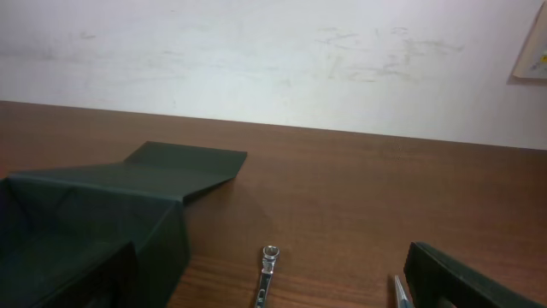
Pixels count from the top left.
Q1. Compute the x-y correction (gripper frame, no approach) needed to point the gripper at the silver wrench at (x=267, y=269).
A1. Left by 0.4 centimeters; down by 16.6 centimeters.

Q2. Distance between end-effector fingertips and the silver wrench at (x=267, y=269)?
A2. About 22.1 centimeters.

